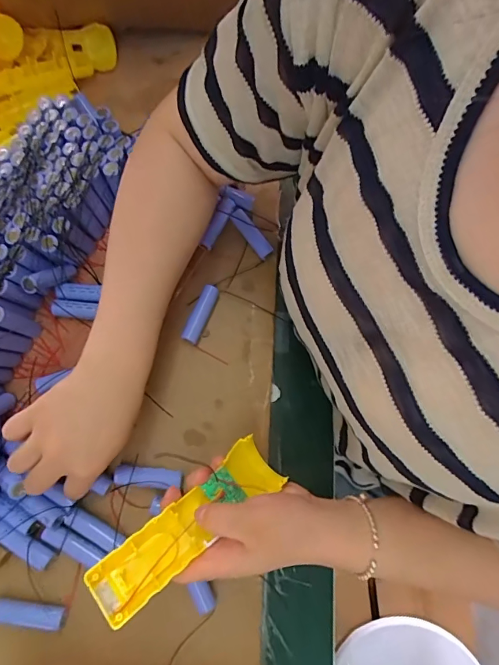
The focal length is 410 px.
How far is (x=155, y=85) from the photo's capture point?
0.572m

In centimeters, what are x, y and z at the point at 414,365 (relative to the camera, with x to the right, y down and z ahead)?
(9.9, 2.0, 25.1)

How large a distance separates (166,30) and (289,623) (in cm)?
73.8

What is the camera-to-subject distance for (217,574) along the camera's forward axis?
31.0 cm

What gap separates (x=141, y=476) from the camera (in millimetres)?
405

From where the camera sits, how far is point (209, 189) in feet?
1.250

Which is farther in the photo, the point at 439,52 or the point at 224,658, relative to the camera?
the point at 224,658

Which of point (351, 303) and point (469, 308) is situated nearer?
point (469, 308)

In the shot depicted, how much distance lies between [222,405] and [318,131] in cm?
27.9

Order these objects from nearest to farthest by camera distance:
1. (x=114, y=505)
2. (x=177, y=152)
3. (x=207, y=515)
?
(x=207, y=515) < (x=177, y=152) < (x=114, y=505)

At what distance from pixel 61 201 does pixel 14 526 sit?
315 millimetres

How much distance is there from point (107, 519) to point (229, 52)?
41.5cm

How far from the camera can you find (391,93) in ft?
0.710

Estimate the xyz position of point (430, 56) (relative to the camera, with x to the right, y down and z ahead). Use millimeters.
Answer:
(87, -133, 198)

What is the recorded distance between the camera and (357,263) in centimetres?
25.8

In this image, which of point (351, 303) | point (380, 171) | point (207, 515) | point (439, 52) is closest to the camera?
point (439, 52)

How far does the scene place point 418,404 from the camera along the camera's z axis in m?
0.254

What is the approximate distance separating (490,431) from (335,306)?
0.384 ft

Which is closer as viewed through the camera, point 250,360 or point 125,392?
point 125,392

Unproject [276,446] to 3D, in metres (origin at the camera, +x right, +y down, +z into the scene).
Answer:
(0.028, 0.120, 0.440)

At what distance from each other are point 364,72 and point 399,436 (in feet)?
0.721

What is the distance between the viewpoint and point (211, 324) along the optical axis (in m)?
0.459

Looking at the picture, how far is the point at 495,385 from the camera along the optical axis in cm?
21.6
